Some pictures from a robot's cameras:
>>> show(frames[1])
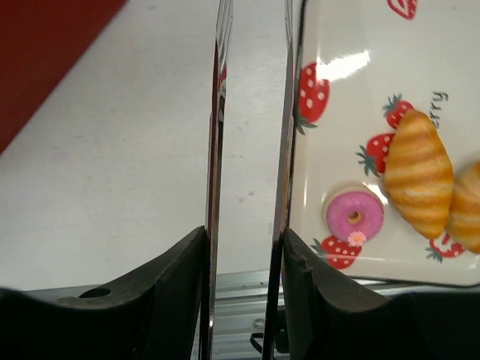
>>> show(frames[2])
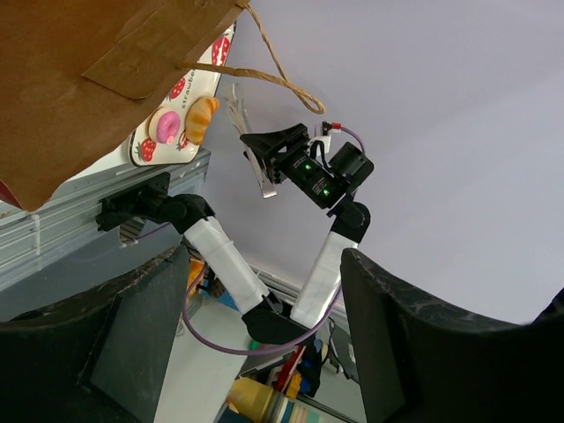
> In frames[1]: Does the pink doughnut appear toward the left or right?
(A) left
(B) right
(B)
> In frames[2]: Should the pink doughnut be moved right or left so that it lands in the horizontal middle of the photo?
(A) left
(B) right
(B)
